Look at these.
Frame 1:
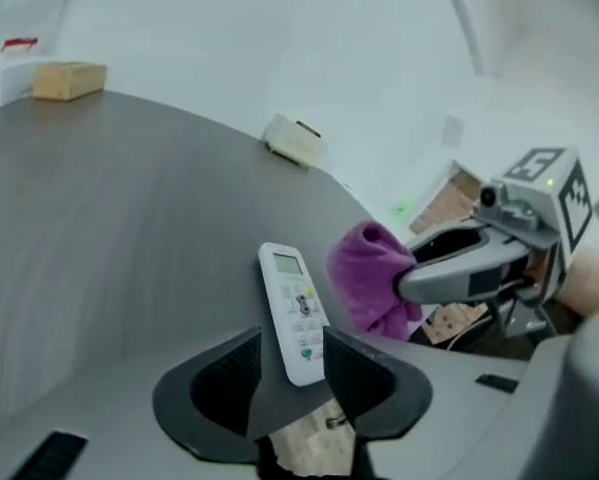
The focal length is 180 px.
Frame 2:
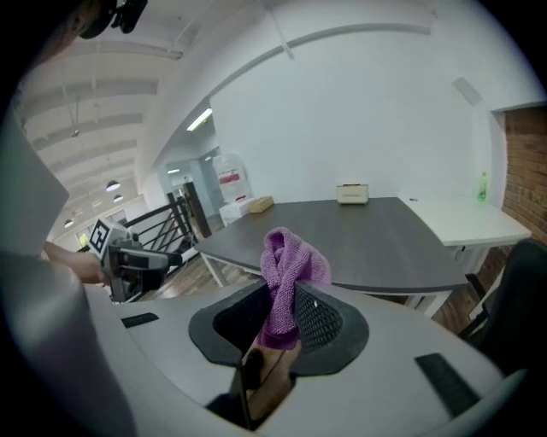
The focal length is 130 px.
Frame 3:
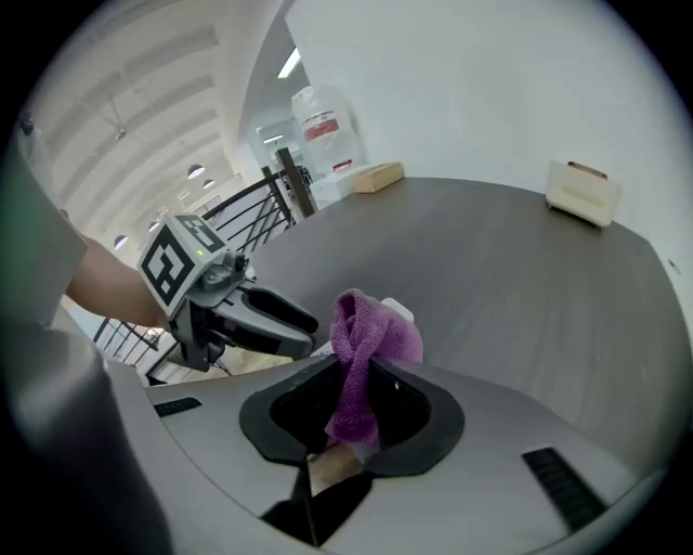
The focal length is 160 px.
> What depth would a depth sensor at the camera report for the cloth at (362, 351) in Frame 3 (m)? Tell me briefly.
0.097 meters, roughly.
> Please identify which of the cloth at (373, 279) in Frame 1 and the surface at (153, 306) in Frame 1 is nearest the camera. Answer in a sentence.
The surface at (153, 306) in Frame 1 sits closer.
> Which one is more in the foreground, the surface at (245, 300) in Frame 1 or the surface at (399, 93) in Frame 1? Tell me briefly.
Looks like the surface at (245, 300) in Frame 1.
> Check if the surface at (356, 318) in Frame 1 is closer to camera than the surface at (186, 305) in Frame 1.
No.
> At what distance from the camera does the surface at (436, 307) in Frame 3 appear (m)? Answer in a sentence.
The camera is 0.200 meters from the surface at (436, 307) in Frame 3.
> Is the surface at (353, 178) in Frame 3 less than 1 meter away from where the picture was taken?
Yes.
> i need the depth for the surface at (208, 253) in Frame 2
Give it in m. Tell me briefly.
Somewhere near 0.598 meters.
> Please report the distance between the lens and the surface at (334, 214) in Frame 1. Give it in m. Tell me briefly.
Close to 0.454 meters.
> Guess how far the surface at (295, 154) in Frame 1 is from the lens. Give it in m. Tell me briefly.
About 0.627 meters.
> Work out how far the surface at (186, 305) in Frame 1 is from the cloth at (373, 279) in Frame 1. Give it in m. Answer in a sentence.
I'd say 0.135 meters.
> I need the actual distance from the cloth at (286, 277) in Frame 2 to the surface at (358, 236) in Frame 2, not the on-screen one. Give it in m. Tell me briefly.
Best guess: 0.483 meters.
